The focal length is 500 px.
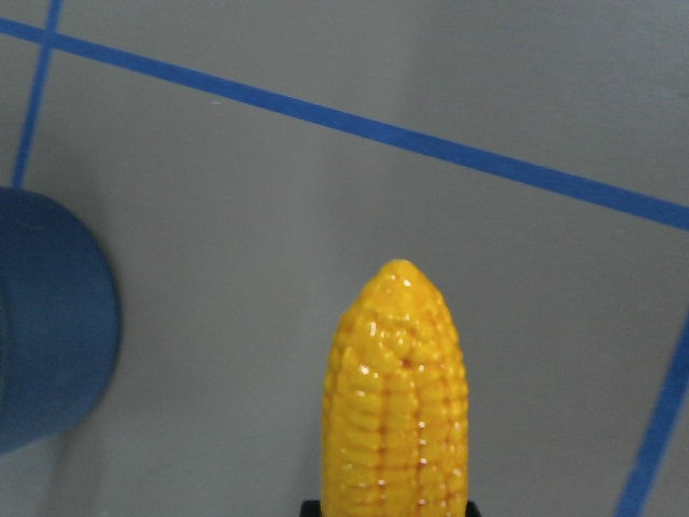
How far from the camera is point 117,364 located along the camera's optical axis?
0.316m

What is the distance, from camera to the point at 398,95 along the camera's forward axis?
260 mm

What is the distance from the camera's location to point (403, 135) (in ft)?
0.852

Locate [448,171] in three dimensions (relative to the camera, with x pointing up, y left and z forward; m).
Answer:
(0.043, -0.053, 0.253)

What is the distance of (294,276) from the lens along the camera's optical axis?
280mm

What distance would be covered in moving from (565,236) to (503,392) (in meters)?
0.082

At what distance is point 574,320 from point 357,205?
122mm

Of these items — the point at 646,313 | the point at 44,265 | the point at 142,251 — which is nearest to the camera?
the point at 646,313

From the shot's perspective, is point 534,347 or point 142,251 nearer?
point 534,347

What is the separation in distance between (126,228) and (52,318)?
76 mm

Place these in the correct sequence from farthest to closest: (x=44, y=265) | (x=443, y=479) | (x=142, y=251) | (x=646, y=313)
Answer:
1. (x=142, y=251)
2. (x=44, y=265)
3. (x=646, y=313)
4. (x=443, y=479)

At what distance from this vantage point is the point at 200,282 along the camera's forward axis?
0.980 ft

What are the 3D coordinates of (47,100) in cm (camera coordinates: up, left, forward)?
(10.5, 20.0, 33.3)

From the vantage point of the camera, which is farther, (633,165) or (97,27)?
(97,27)

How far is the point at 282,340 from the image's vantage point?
0.928 ft

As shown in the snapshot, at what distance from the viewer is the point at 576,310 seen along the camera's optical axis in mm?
237

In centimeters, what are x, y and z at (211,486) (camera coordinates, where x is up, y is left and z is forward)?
(-13.8, 8.0, 29.9)

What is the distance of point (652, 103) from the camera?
0.225 meters

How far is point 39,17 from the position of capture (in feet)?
1.095

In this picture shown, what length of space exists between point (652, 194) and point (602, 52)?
0.070 metres

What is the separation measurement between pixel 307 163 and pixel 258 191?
3.3cm

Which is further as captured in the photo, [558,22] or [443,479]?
[558,22]

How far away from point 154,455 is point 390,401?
0.238 m
